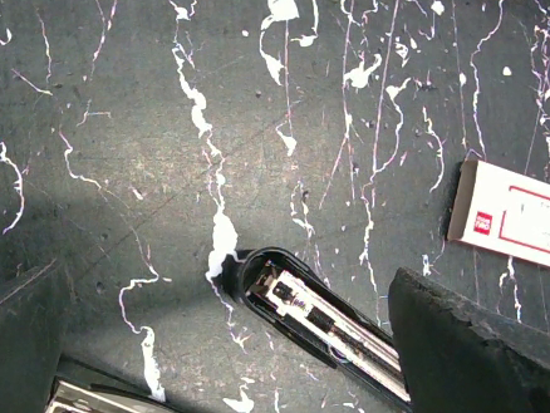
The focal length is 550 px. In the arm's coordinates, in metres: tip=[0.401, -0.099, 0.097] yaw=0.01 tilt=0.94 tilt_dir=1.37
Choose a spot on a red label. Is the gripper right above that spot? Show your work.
Red label: pixel (481, 226)
Going straight down, the gripper lands at: (174, 261)
Offset right in the picture ≈ 0.142 m
Offset up in the picture ≈ 0.015 m
Picture right, in the arm's axes = (cos(yaw), sin(yaw)) = (cos(0.01), sin(0.01)) = (1.000, 0.010)
Picture up, in the arm's axes = (-sin(yaw), cos(yaw)) = (-0.010, 1.000)
Move = offset right × picture right + offset up × picture up = 0.142 × (1.000, 0.010) + 0.015 × (-0.010, 1.000) = (0.142, 0.016) m
Goal = tip + move = (0.401, -0.099) + (0.142, 0.016) = (0.543, -0.083) m
Distance to move = √(0.142² + 0.016²) = 0.143 m
Lined up (within 0.02 m)? 0.143 ≥ 0.02, so no
